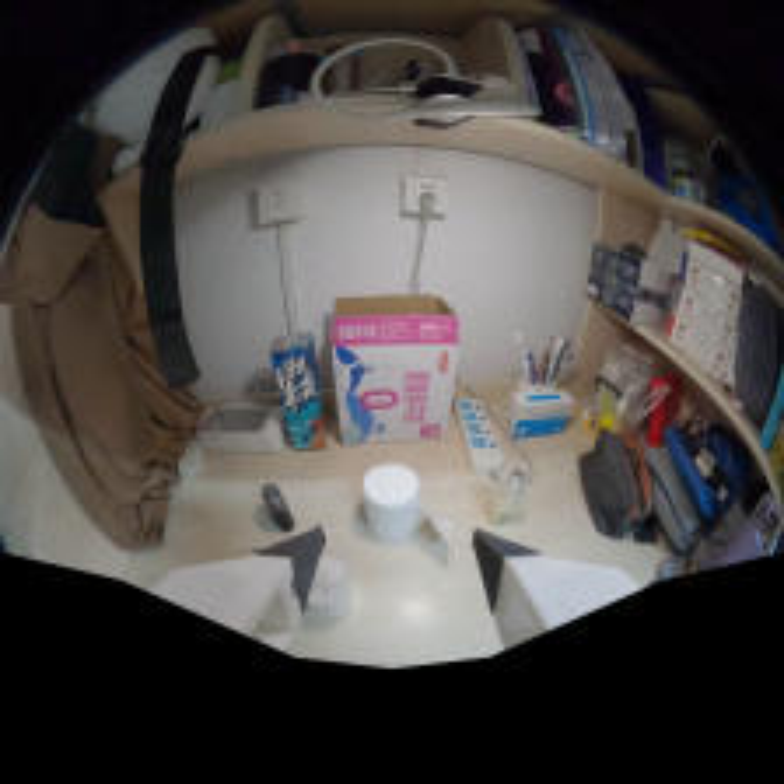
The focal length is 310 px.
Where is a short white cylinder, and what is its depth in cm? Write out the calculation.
Location: (390, 495)
Edges: (365, 504), (418, 504)
Size in the image = 418 - 365 = 53 px
Physical size ~ 7.3 cm
Depth = focal length * physical size / size in the image = 310 * 7.3 / 53 = 42.7 cm
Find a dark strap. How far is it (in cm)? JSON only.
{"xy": [173, 334], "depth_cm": 29.7}
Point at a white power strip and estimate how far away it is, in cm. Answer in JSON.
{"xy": [484, 456], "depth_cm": 56.4}
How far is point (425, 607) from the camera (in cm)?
35.3
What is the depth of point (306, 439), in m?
0.598
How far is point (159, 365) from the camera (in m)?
0.440
